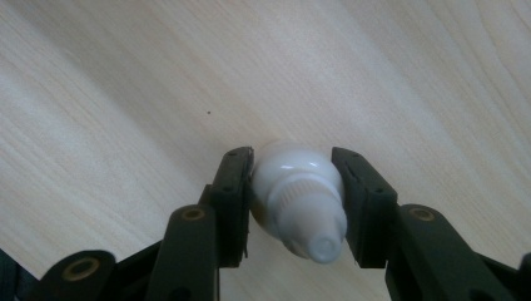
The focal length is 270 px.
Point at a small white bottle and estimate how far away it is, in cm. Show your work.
Pixel: (294, 188)
Edge pixels: (253, 200), (342, 203)
Size in pixels = √((342 − 253)² + (203 − 200)²) = 89 px
True size ≈ 2.7 cm
Depth = focal length × true size ÷ size in pixels = 270 × 2.7 ÷ 89 = 8.2 cm
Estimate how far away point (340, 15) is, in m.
0.131
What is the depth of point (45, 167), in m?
0.136
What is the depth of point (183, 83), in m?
0.133
